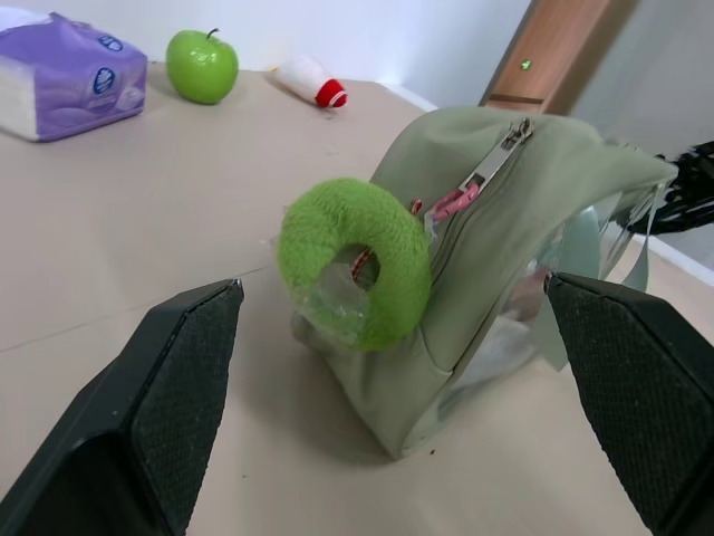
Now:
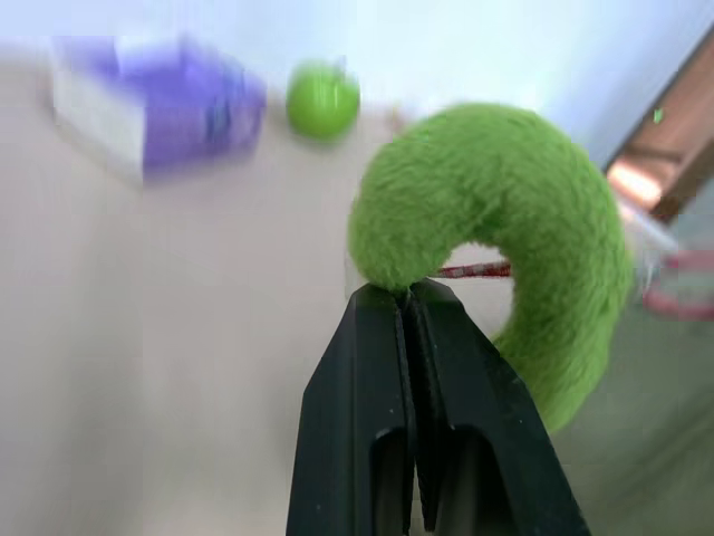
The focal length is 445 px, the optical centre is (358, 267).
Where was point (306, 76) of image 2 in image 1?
[184, 48]
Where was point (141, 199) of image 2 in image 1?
[44, 164]
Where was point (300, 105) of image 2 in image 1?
[182, 75]
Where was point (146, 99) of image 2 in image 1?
[33, 71]
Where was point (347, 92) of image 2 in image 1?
[225, 62]
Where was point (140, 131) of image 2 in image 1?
[32, 100]
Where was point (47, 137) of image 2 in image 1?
out of view
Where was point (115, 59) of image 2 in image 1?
out of view
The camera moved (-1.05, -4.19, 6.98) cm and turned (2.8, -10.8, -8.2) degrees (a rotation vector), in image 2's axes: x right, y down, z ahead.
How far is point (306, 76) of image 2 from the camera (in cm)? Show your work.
Match in image 1: (184, 48)
Lens distortion: small
Without the rotation = (184, 48) rotated by (-2.8, 10.8, 8.2) degrees = (306, 69)
Disparity in y = 69 − 76 = -7 px, too small to triangulate
Depth ≈ 43.5 cm
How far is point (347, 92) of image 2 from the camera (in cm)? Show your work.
Match in image 1: (225, 62)
Lens distortion: small
Without the rotation = (225, 62) rotated by (-2.8, 10.8, 8.2) degrees = (341, 84)
Disparity in y = 84 − 92 = -8 px, too small to triangulate
Depth ≈ 44.4 cm
